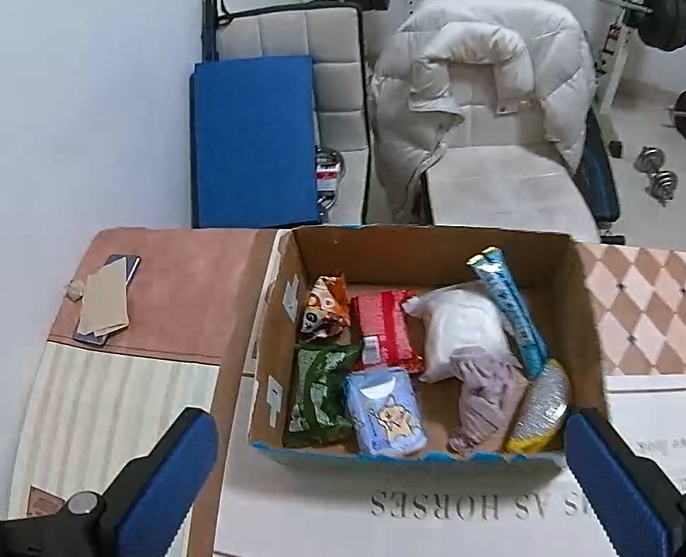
which is nearer, the point at column 288, row 152 or the point at column 676, row 194
the point at column 288, row 152
How far away from the viewer does the point at column 324, row 18 sit? Give it in centimeters. No need to be exact.
approx. 92cm
Estimate the depth separation of the point at column 602, row 46 relative to the point at column 440, row 466. Give it in centimeters. No need to be exact.
approx. 134cm
i need the depth for the point at column 108, row 500
Give it in centimeters. No need to be exact.
approx. 8cm
How far is it from the point at column 439, row 259 over to the point at column 108, row 500? Give it in centimeters. No need to be exact.
approx. 48cm
Compute the norm of the vector from the point at column 676, row 194 to the point at column 324, row 18. Give it in centimeters. No need to be exact.
approx. 170cm
Estimate depth: the point at column 439, row 259. Give it in centimeters. No need to be exact.
approx. 52cm
How far off is the point at column 288, row 152 from the point at column 440, row 466? Give it in centimeters. No need to be exact.
approx. 81cm
